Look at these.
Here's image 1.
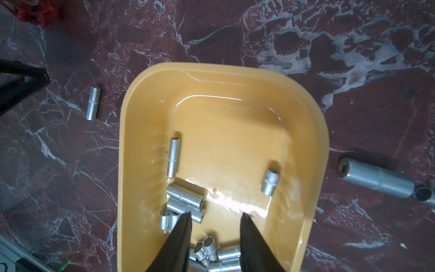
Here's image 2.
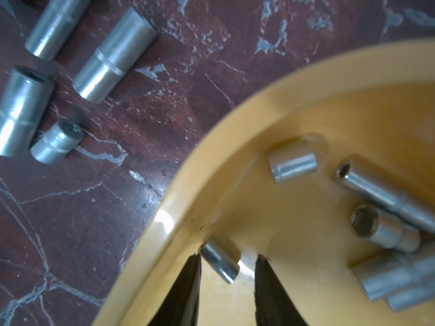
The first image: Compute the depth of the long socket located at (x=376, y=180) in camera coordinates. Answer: 0.130 m
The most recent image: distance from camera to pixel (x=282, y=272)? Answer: 0.104 m
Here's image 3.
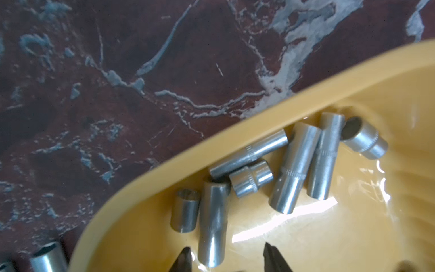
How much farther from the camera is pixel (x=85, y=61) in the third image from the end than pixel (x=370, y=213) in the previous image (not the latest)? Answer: 0.146 m
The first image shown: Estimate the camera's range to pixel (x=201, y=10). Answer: 0.170 m
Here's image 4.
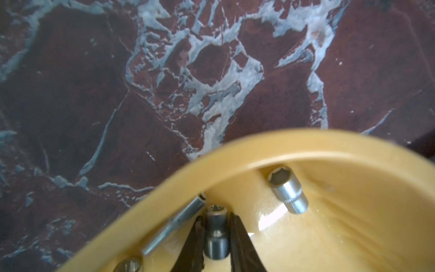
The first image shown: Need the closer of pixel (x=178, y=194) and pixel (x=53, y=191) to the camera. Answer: Pixel (x=178, y=194)
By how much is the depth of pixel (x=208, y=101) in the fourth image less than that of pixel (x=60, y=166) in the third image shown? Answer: 0.029 m
